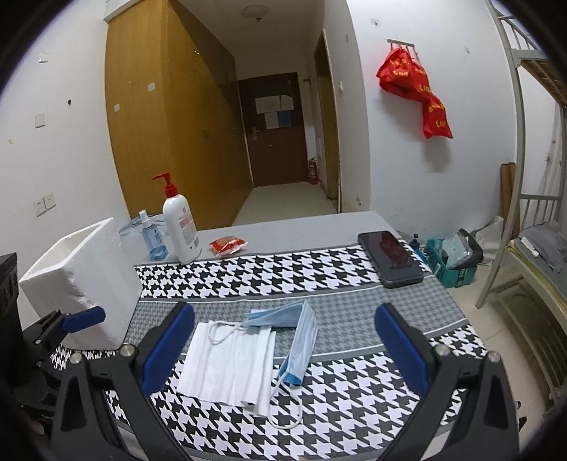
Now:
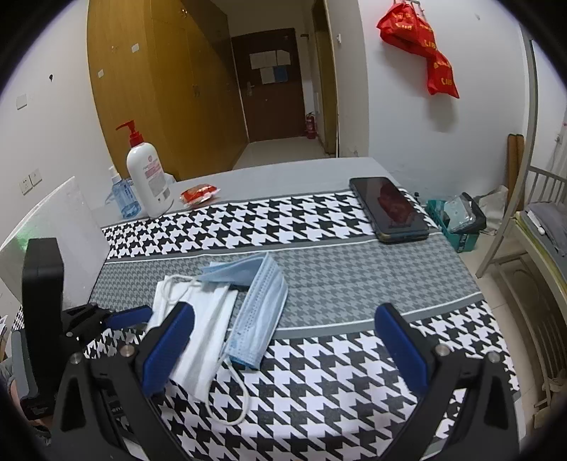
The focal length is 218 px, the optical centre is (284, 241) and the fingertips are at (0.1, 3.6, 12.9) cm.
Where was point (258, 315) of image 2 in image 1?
[303, 344]
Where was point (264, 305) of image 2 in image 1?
[306, 338]
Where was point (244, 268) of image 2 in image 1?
[284, 313]
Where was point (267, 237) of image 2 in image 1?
[294, 286]
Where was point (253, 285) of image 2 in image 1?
[296, 324]
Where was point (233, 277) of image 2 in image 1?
[274, 320]
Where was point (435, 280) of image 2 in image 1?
[428, 313]
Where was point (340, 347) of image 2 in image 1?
[359, 365]
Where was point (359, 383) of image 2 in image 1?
[375, 389]
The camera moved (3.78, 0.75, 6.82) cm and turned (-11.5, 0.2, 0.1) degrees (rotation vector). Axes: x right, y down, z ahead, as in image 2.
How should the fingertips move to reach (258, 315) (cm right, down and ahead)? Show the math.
In image 1: (303, 344)
Lens distortion: small
With the camera's turn undone = (303, 344) rotated by (11.5, -0.2, -0.1) degrees = (301, 294)
Disparity in x = 301 - 258 = 43 px
Pixels from centre = 301 - 284 = 17 px
Depth = (focal length × move right - pixels from centre × move ahead) / disparity = (218 × 3.78 - 17 × 6.82) / 43 = (824.04 - 115.94) / 43 = 708.1 / 43 = 16.5 cm
Right of the camera ≈ -2.0 cm
Down from the camera ≈ 5.8 cm
Offset = (right, down, depth) - fingertips = (-2.0, 5.8, 16.5) - (0.1, 3.6, 12.9) = (-2.1, 2.2, 3.6) cm
Between the fingers? no
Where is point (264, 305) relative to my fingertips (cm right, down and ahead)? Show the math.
In image 1: (306, 338)
Lens distortion: small
With the camera's turn undone = (306, 338) rotated by (11.5, -0.2, -0.1) degrees = (304, 289)
Disparity in x = 304 - 264 = 40 px
Pixels from centre = 304 - 284 = 20 px
Depth = (focal length × move right - pixels from centre × move ahead) / disparity = (218 × 3.78 - 20 × 6.82) / 40 = (824.04 - 136.4) / 40 = 687.64 / 40 = 17.2 cm
Right of the camera ≈ -1.6 cm
Down from the camera ≈ 5.2 cm
Offset = (right, down, depth) - fingertips = (-1.6, 5.2, 17.2) - (0.1, 3.6, 12.9) = (-1.7, 1.6, 4.3) cm
Between the fingers? no
